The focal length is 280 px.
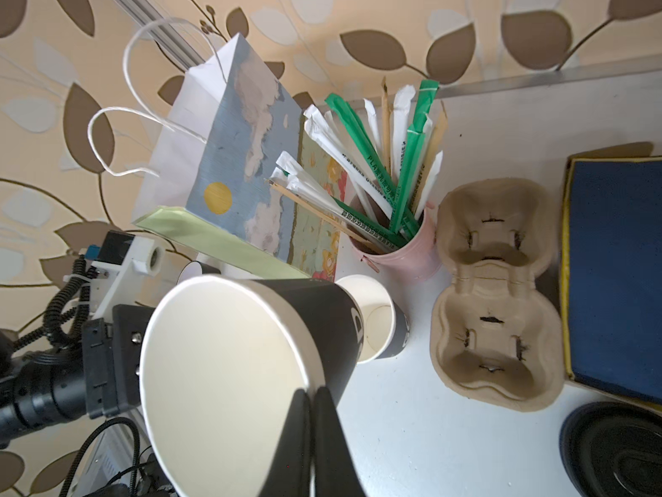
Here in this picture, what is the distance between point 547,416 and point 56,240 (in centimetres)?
79.3

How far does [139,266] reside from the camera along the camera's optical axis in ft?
0.840

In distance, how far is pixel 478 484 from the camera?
0.301m

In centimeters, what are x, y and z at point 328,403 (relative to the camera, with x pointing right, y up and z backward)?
(-0.1, -4.2, -8.4)

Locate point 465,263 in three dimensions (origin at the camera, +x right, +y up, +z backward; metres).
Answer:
(0.144, -0.015, -0.319)

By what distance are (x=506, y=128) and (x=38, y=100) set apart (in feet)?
2.513

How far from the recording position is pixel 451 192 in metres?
0.343

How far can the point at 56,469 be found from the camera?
0.591 meters

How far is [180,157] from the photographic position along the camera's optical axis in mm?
351

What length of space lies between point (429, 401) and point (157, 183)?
40.2 cm

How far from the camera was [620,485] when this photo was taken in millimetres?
247

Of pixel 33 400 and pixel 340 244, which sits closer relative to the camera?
pixel 33 400

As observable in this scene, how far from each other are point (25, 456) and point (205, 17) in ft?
2.949

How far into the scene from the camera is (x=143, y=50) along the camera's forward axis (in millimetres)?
578

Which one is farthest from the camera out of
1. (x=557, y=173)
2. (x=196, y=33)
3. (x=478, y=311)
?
(x=196, y=33)

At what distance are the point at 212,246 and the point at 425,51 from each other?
0.423m

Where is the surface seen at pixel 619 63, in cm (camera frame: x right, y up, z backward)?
(36.0, 21.8, -37.4)

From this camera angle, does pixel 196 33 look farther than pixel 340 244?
Yes

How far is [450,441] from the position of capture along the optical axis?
1.060 feet

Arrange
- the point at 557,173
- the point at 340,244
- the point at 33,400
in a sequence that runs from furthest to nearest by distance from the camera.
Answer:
the point at 340,244 → the point at 557,173 → the point at 33,400

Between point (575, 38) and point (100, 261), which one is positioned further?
point (575, 38)

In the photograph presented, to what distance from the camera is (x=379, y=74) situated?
517 mm

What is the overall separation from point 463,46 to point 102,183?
0.703 meters
